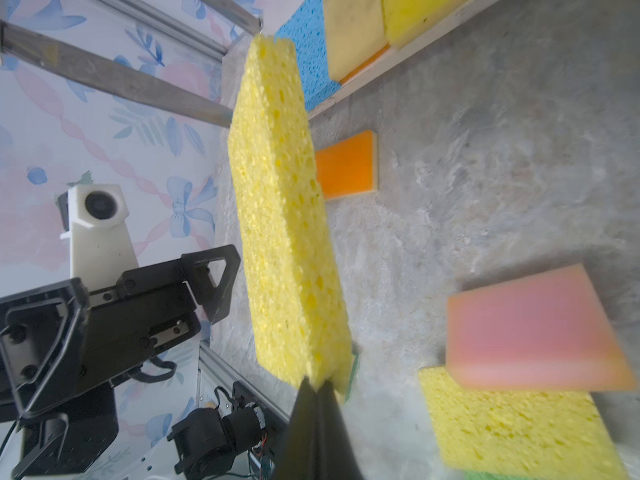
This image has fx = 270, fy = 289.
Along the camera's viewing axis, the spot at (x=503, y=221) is 24.7 cm out.
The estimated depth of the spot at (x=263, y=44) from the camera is 9.2 cm.
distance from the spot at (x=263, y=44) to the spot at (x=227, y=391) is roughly 66.9 cm
